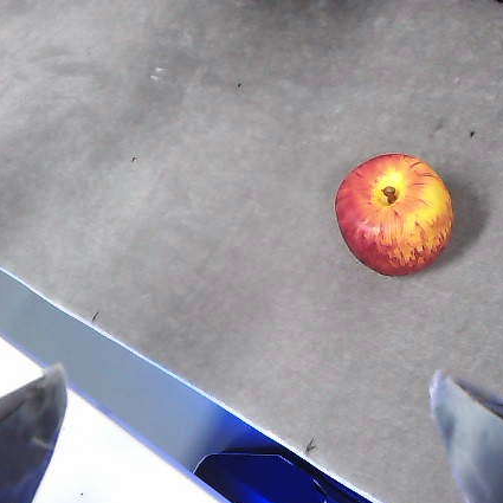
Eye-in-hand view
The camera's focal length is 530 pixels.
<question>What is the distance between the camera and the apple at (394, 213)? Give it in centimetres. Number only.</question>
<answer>31.2</answer>
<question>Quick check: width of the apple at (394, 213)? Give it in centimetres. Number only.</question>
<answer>6.6</answer>
